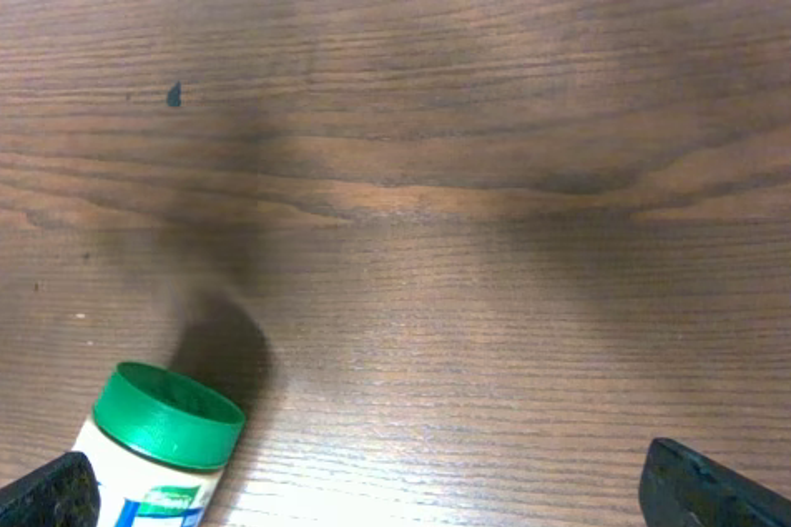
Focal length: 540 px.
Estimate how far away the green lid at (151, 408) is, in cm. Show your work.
True size ≈ 6.1 cm
Edge pixels: (106, 386), (231, 449)
Size in pixels = √((231 − 106)² + (449 − 386)²) = 140 px
Distance from the camera = focal length × true size ÷ size in pixels = 540 × 6.1 ÷ 140 = 23.5 cm
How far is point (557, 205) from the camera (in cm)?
26.8
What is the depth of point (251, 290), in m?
0.29
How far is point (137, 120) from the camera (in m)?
0.33
